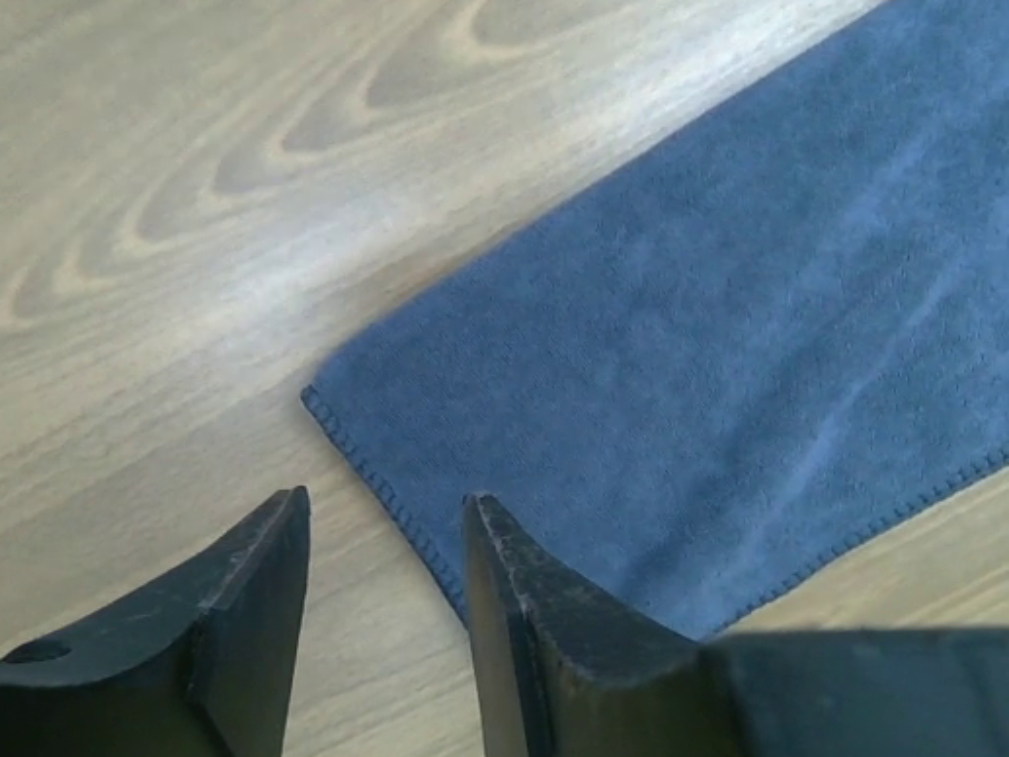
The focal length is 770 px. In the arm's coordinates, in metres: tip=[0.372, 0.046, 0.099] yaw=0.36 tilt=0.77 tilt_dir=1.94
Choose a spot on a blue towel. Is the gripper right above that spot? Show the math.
Blue towel: pixel (752, 352)
Where the gripper would land: (397, 444)
Offset right in the picture ≈ 0.107 m
Offset up in the picture ≈ 0.027 m
Picture right, in the arm's axes = (cos(yaw), sin(yaw)) = (cos(0.36), sin(0.36)) = (0.936, 0.352)
Picture up, in the arm's axes = (-sin(yaw), cos(yaw)) = (-0.352, 0.936)
Move = offset right × picture right + offset up × picture up = 0.107 × (0.936, 0.352) + 0.027 × (-0.352, 0.936) = (0.091, 0.063) m
Goal = tip + move = (0.372, 0.046) + (0.091, 0.063) = (0.463, 0.109) m
Distance to move = √(0.091² + 0.063²) = 0.111 m
Lined up (within 0.02 m)? 0.111 ≥ 0.02, so no
